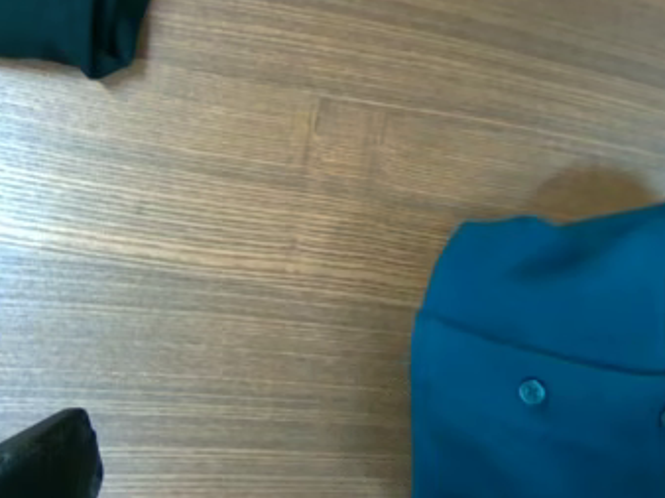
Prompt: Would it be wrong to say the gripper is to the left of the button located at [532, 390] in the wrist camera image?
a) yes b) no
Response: b)

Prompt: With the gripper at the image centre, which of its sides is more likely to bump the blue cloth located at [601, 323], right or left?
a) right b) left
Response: a)

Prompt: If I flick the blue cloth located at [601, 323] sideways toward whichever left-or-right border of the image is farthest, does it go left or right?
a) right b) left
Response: b)

